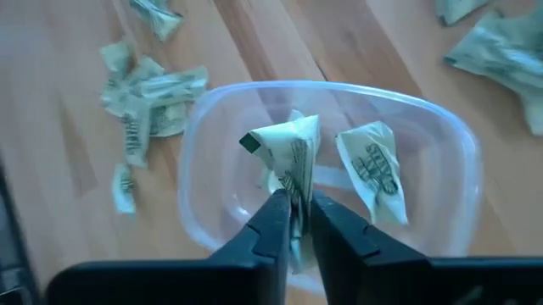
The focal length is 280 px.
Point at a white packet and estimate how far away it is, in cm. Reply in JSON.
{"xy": [366, 145], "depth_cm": 16.3}
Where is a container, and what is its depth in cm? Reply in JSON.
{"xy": [223, 196], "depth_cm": 20.5}
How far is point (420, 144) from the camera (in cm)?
15.7
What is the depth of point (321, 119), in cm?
17.8
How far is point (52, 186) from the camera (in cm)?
28.3
